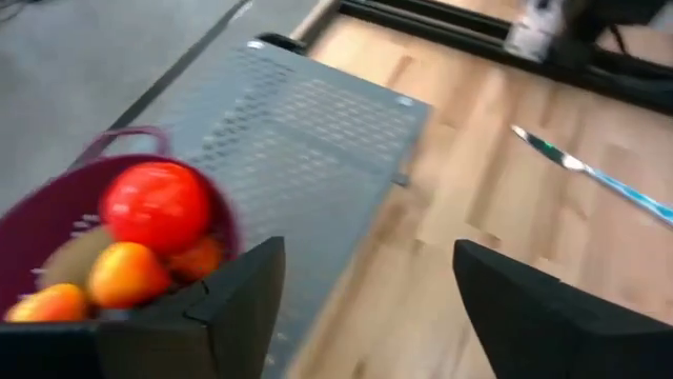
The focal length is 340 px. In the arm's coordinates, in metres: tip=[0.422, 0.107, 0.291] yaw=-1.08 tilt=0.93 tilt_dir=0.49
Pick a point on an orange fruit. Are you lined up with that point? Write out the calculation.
Orange fruit: pixel (129, 278)
Going straight down, the gripper lands at: (351, 363)
Error right in the picture ≈ -0.113 m
Error up in the picture ≈ 0.012 m
Picture right, in the arm's axes = (cos(yaw), sin(yaw)) = (cos(-1.08), sin(-1.08)) = (0.471, -0.882)
Picture up, in the arm's axes = (-sin(yaw), cos(yaw)) = (0.882, 0.471)
Move = error right × picture right + error up × picture up = -0.113 × (0.471, -0.882) + 0.012 × (0.882, 0.471) = (-0.043, 0.105) m
Goal = tip + move = (0.422, 0.107) + (-0.043, 0.105) = (0.379, 0.212) m
Distance to move = √((-0.043)² + 0.105²) = 0.113 m
Lined up (within 0.02 m)? 0.113 ≥ 0.02, so no
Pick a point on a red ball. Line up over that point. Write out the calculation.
Red ball: pixel (155, 206)
Going straight down, the gripper lands at: (351, 363)
Error right in the picture ≈ -0.110 m
Error up in the picture ≈ 0.049 m
Picture right, in the arm's axes = (cos(yaw), sin(yaw)) = (cos(-1.08), sin(-1.08)) = (0.471, -0.882)
Picture up, in the arm's axes = (-sin(yaw), cos(yaw)) = (0.882, 0.471)
Move = error right × picture right + error up × picture up = -0.110 × (0.471, -0.882) + 0.049 × (0.882, 0.471) = (-0.009, 0.120) m
Goal = tip + move = (0.422, 0.107) + (-0.009, 0.120) = (0.413, 0.227) m
Distance to move = √((-0.009)² + 0.120²) = 0.120 m
Lined up to begin with (within 0.02 m)? 0.120 ≥ 0.02, so no
